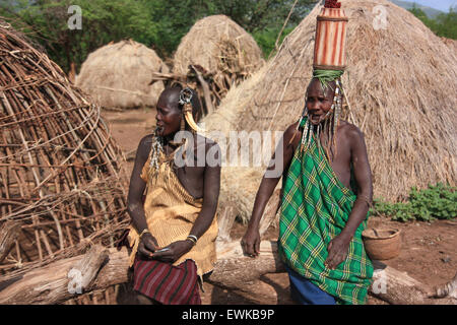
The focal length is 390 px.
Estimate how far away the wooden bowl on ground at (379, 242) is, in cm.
222.3
